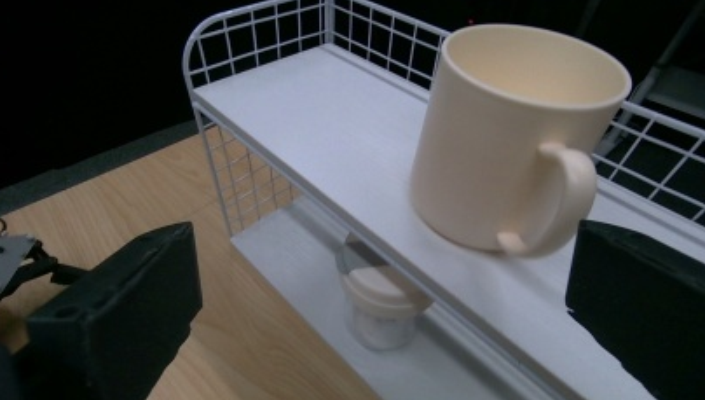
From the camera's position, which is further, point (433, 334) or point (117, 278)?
point (433, 334)

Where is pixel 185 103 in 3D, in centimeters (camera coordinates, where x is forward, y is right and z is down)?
(126.3, -55.8, -32.1)

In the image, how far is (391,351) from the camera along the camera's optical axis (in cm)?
35.1

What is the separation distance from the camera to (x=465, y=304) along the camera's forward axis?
187 mm

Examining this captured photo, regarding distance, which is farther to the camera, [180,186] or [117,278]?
[180,186]

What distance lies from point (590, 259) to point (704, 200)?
1.943 m

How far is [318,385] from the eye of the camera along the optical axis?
0.343 metres

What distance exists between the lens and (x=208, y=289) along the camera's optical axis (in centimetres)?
40.7

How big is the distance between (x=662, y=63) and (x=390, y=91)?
1710 millimetres

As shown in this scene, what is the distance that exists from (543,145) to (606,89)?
59 mm

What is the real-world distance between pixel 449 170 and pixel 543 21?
2.062 metres

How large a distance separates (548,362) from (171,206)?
0.460 m

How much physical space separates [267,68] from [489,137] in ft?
0.781

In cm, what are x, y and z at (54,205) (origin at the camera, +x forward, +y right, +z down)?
(48.5, -38.7, 0.7)

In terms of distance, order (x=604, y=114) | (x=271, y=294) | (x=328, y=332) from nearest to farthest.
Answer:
1. (x=604, y=114)
2. (x=328, y=332)
3. (x=271, y=294)

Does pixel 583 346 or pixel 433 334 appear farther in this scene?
pixel 433 334

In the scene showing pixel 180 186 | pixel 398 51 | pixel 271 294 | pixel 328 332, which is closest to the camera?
pixel 328 332

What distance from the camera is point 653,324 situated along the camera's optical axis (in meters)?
0.068

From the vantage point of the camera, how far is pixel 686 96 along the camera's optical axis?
1.531 metres

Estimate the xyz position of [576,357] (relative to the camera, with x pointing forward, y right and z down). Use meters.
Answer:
(0.171, 0.102, 0.071)

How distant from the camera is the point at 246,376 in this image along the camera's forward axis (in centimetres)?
34.5

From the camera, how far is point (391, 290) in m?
0.265

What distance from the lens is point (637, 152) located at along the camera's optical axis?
1.694 m
